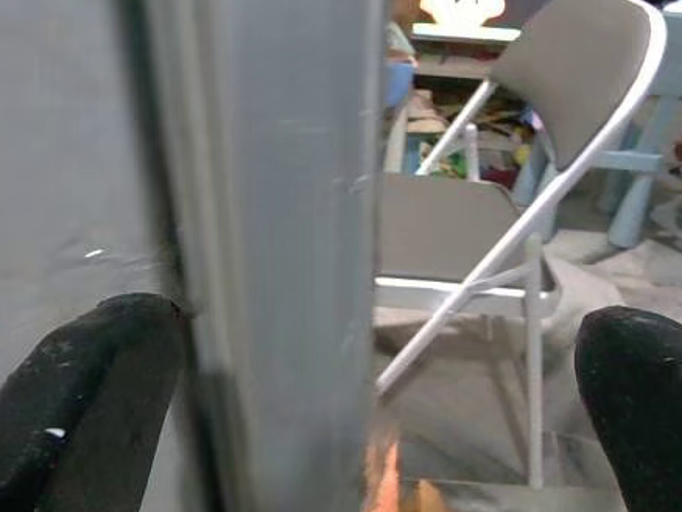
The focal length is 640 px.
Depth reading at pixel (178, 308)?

4.0 in.

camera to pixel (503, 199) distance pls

42.3 in.

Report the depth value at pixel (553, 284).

34.8 in.

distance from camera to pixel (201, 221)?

4.0 in.

